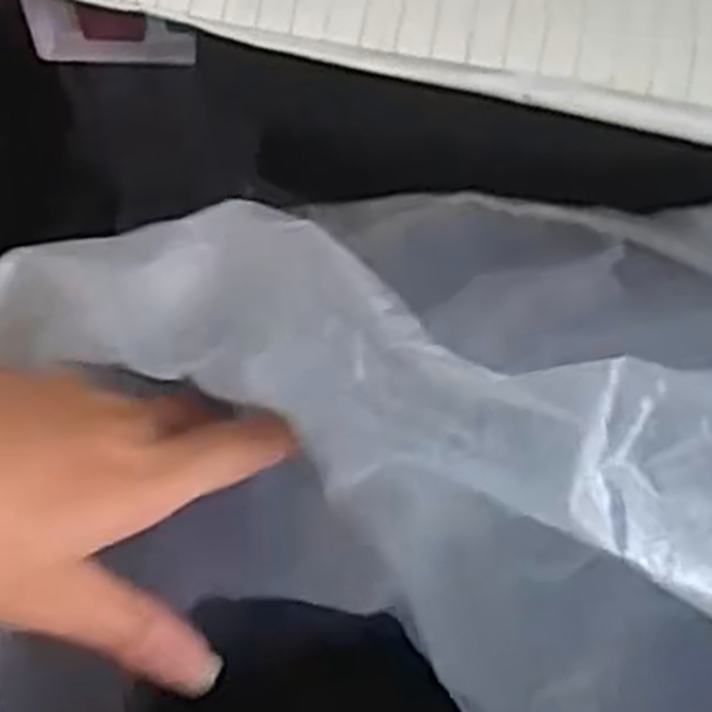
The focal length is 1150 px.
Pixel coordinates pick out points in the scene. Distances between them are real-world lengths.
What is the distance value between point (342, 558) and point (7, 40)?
259mm

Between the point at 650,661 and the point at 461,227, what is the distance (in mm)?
187

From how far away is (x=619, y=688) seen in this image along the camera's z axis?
0.47 m

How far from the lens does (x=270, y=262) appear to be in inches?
13.06

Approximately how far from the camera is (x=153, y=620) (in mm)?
329

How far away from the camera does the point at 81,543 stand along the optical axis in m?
0.30

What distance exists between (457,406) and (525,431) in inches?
0.74

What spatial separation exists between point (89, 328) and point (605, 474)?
0.15 m

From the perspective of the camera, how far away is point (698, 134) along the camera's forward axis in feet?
0.85

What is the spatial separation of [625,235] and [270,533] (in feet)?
0.54

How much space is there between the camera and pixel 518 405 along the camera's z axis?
1.059 feet

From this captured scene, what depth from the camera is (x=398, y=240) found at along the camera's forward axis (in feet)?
1.27

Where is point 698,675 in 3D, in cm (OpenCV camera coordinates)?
(12.5, 11.7, 46.2)

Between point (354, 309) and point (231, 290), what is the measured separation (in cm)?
3.7

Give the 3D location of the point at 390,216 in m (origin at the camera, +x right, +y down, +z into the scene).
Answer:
(0.011, -0.047, 0.387)

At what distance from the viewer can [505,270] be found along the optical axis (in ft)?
1.28

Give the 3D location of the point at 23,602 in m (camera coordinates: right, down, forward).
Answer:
(-0.087, 0.064, 0.298)

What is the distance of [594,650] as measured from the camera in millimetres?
460
